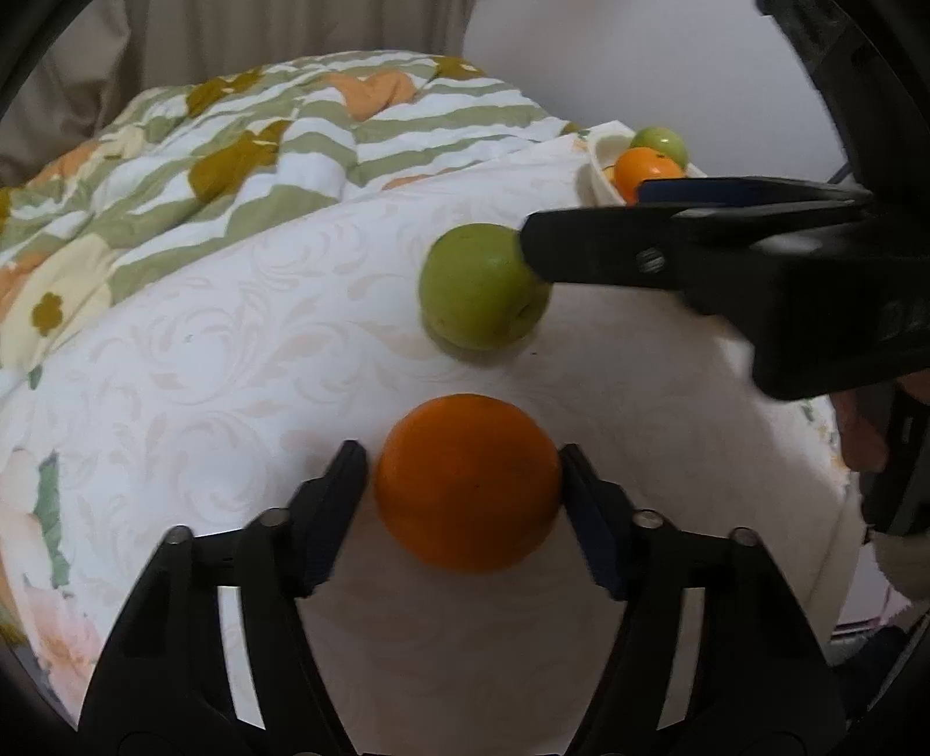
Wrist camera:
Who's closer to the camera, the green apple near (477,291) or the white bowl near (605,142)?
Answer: the green apple
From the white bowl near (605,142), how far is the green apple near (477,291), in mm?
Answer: 222mm
